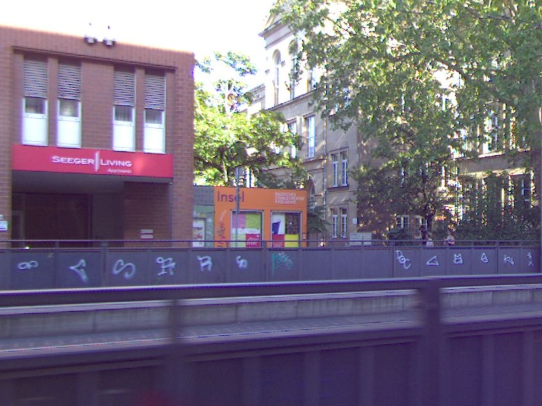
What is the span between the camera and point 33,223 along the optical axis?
43870mm

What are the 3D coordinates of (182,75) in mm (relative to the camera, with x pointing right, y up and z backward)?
(-2660, 3869, -21869)

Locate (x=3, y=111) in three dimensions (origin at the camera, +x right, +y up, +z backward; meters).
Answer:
(-7.20, 2.42, -20.27)

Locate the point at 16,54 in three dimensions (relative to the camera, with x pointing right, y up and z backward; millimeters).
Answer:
(-6980, 4019, -20648)

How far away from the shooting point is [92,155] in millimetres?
21204

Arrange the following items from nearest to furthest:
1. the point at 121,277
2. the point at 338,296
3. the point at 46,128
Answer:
the point at 338,296
the point at 121,277
the point at 46,128

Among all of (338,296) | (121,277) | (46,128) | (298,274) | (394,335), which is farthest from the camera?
(46,128)

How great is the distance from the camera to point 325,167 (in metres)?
44.9

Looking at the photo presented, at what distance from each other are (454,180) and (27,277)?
99.0 ft

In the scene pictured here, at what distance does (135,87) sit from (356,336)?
14859 mm

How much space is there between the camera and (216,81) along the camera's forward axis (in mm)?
32734

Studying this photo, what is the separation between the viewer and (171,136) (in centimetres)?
2188

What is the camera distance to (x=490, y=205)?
2763 cm

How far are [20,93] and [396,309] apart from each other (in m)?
14.1

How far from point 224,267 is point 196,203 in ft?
41.7

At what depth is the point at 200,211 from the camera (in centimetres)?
2537

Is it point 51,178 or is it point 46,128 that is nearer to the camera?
point 46,128

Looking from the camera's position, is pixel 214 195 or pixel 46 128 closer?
pixel 46 128

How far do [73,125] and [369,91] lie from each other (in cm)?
895

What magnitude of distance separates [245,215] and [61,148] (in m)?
7.45

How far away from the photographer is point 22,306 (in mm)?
9812

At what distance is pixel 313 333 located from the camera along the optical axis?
9.02 meters
